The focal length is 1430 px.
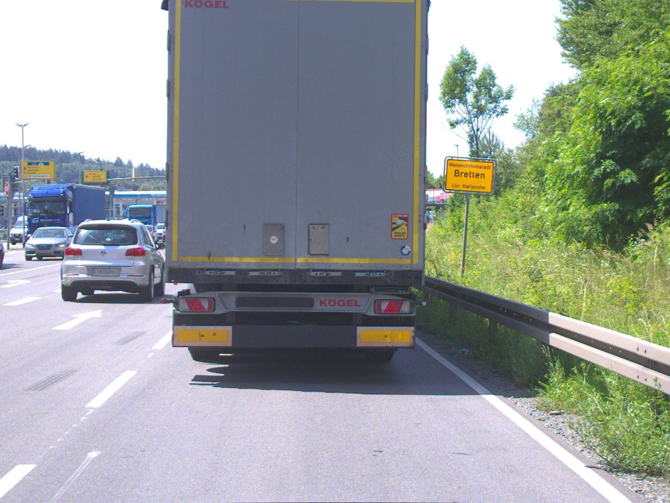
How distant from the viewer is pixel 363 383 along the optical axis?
47.2 feet

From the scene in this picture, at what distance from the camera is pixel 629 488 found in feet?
28.7

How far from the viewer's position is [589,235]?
2791 centimetres

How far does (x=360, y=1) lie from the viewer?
13.8 metres

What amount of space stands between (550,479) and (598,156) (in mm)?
20014

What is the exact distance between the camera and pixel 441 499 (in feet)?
27.0

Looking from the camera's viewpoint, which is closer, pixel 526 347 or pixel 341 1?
pixel 341 1

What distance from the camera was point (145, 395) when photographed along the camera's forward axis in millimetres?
13439

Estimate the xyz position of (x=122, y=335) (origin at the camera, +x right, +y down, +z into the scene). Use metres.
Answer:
(-2.97, 1.16, 20.07)

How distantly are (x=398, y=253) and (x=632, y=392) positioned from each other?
374 cm

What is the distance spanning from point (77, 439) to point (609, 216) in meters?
19.3

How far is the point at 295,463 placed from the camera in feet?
31.0

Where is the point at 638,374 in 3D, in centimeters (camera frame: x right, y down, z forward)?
(220, 89, 1041)

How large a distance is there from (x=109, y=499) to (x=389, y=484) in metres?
1.68

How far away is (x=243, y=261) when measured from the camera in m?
13.8

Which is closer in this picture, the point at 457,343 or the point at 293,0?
the point at 293,0

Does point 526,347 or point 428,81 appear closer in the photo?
point 428,81

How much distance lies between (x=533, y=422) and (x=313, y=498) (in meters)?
3.76

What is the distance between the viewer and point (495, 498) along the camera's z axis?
27.4ft

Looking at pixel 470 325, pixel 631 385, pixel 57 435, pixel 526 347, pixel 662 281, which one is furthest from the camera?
pixel 662 281

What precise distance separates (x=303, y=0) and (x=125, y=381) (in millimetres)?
4095

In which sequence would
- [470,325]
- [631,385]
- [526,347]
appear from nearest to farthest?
[631,385]
[526,347]
[470,325]

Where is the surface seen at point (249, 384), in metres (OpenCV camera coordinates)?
(-0.85, 1.30, 14.20)
